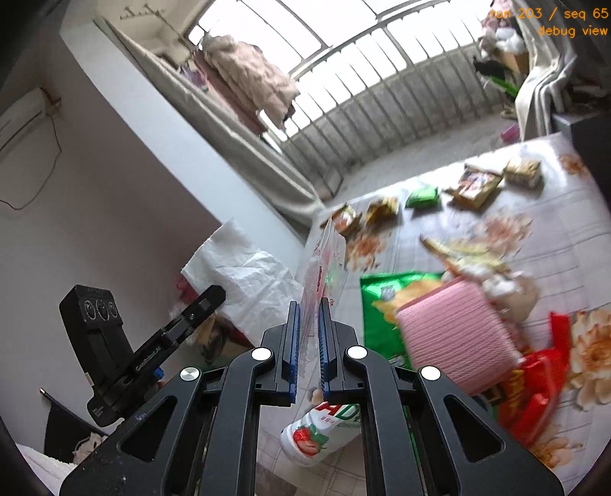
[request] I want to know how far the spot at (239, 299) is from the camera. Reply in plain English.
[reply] 211mm from the camera.
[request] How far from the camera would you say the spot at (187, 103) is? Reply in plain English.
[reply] The camera is 946mm from the spot at (187, 103).
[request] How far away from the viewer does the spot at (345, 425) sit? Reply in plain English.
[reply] I'd say 194mm.
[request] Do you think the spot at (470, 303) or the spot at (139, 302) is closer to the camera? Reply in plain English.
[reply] The spot at (470, 303), it seems.
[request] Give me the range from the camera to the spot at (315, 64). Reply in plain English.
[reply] I'd say 1443mm.
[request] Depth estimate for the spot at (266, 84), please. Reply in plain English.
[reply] Around 1234mm.
